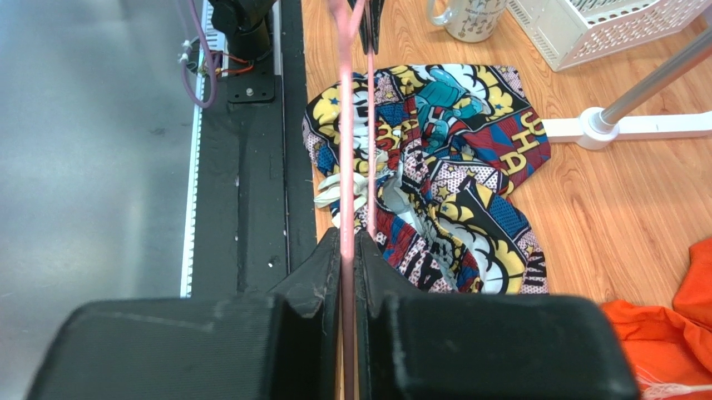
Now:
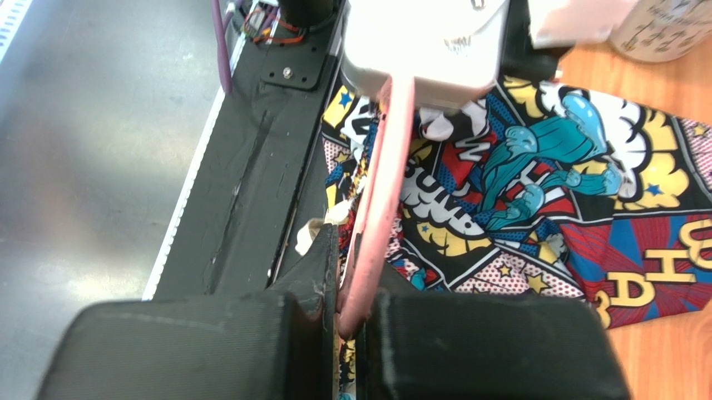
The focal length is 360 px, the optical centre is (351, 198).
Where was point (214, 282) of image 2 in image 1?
[242, 253]
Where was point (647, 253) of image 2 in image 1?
[512, 138]
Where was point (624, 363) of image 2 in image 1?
[527, 206]
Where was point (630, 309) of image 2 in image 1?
[519, 173]
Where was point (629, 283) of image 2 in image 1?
[512, 158]
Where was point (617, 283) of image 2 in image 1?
[506, 161]
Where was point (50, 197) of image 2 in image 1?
[53, 240]
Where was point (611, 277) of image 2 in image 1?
[502, 159]
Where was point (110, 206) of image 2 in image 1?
[122, 228]
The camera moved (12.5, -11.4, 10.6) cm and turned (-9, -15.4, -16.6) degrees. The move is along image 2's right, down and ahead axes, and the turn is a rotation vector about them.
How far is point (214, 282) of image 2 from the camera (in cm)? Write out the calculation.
Same point in image 1: (242, 253)
Lens distortion: small
Without the rotation = (242, 253) rotated by (9, 15.4, 16.6) degrees = (339, 177)
Parallax in x = 339 − 214 = 125 px
Pixels from centre = 339 − 351 = -12 px
Depth = (focal length × move right − pixels from centre × move ahead) ÷ parallax = (360 × 12.5 − (-12) × 10.6) ÷ 125 = (4500 − (-127.2)) ÷ 125 = 4627.2 ÷ 125 = 37.0 cm
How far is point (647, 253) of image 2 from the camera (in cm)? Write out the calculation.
Same point in image 1: (512, 138)
Lens distortion: small
Without the rotation = (512, 138) rotated by (9, 15.4, 16.6) degrees = (678, 137)
Parallax in y = 137 − 253 = -116 px
Pixels from centre = 137 − 198 = -61 px
Depth = (focal length × move down − pixels from centre × move ahead) ÷ parallax = (360 × (-11.4) − (-61) × 10.6) ÷ (-116) = (-4104 − (-646.6)) ÷ (-116) = -3457.4 ÷ (-116) = 29.8 cm
